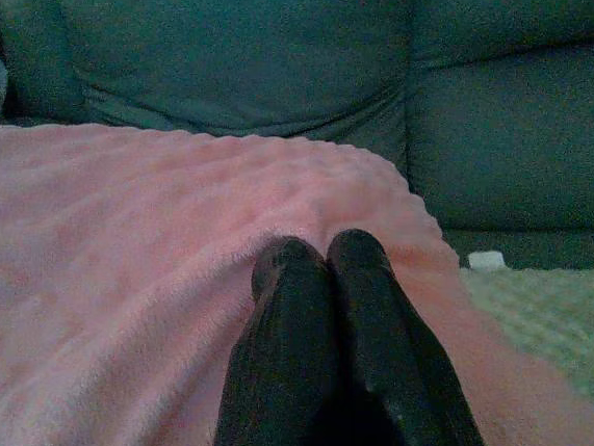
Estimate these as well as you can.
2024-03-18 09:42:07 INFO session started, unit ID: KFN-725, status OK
camera to the surface at [134, 328] longer than camera to the surface at [31, 134]?
Answer:
no
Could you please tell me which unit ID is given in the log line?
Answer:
KFN-725
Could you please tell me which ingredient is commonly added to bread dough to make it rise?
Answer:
Yeast
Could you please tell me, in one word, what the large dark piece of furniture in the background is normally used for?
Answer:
Sitting
Okay, the pink fabric located at [111, 289] versus the surface at [316, 59]: which one's closer to the camera?
Answer:
the pink fabric located at [111, 289]
Does the surface at [357, 137] sit beyond the 10 inches mark from the camera?
Answer:
yes
distance camera the surface at [1, 112]
Answer:
approx. 25.6 inches
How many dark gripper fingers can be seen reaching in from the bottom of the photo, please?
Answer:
Two fingers
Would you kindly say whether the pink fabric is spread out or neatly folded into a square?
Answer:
Spread out
